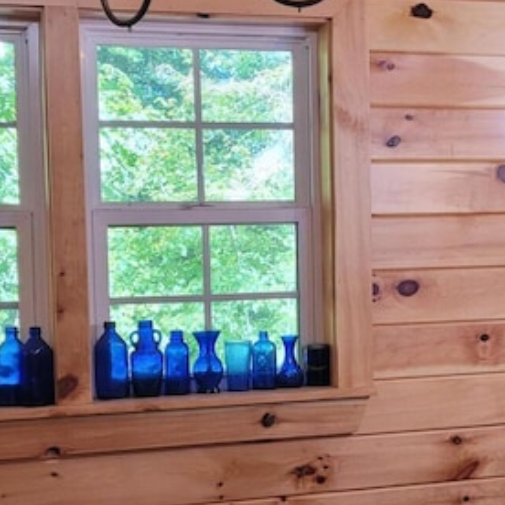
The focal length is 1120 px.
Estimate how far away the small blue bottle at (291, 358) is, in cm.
266.4
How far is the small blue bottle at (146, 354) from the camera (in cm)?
254.1
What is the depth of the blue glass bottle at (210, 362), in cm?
259.0
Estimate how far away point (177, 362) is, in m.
2.57
